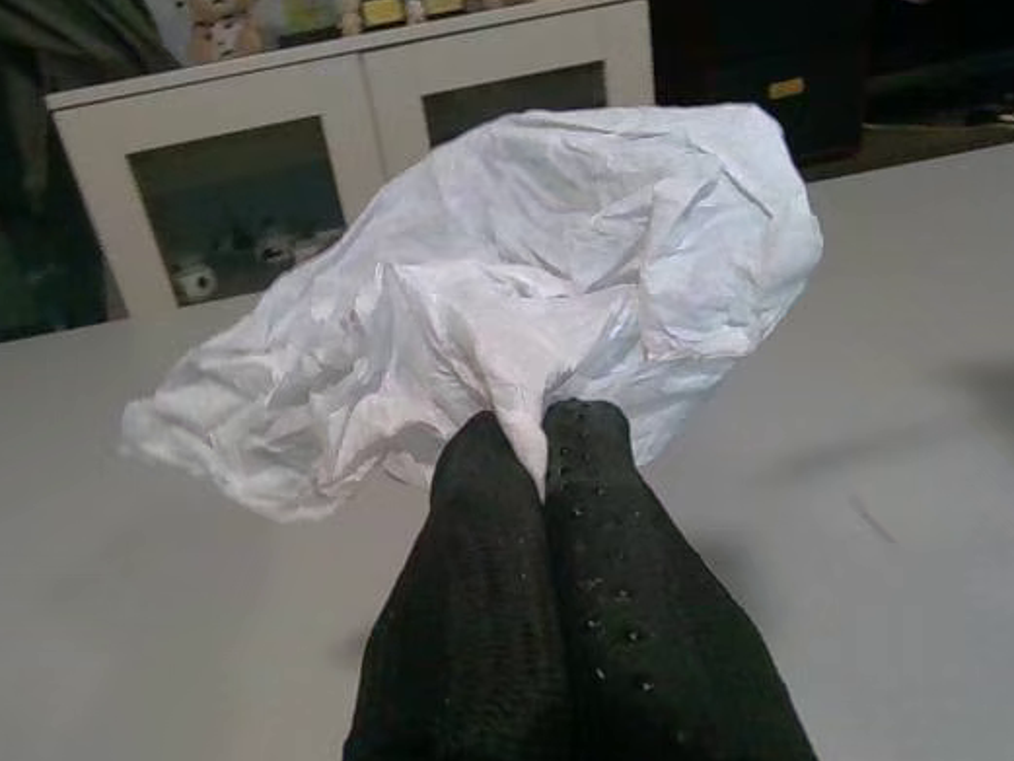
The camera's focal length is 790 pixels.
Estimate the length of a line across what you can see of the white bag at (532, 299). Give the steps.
True size ≈ 11.7 cm
Edge pixels: (166, 382), (817, 235)
Size in pixels = sqrt((817 - 166)^2 + (382 - 235)^2) = 667 px
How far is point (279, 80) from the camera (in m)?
0.88
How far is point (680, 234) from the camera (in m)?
0.12
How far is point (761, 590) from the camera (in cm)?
23.1
